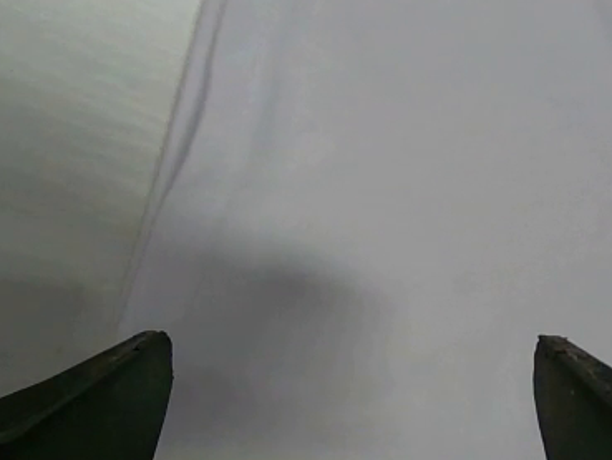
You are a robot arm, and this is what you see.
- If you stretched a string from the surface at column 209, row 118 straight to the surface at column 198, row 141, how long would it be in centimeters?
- 0.8 cm
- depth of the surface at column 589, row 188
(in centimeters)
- 24.2 cm
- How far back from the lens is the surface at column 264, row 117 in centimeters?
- 19.9 cm
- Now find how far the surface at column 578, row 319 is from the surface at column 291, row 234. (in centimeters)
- 13.2 cm
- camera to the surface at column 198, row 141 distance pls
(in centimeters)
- 19.5 cm
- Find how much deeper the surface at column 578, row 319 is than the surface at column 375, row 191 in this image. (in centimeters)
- 4.4 cm
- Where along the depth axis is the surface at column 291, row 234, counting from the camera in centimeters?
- 21.2 cm
